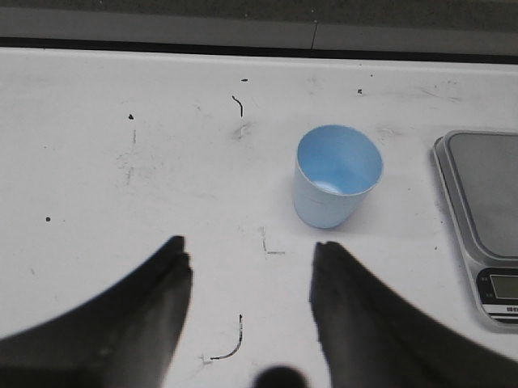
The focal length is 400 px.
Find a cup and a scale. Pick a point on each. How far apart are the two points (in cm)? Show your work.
Cup: pixel (338, 167), depth ≈ 40.1 cm
Scale: pixel (477, 162), depth ≈ 40.4 cm
Difference across the image ≈ 14.0 cm
Depth difference = 40.4 - 40.1 = 0.3 cm
Total distance = sqrt(difference across the image^2 + depth difference^2) = sqrt(14.0^2 + 0.3^2) = 14.0 cm
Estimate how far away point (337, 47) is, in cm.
52.8
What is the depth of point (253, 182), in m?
0.42
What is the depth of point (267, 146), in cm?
44.8
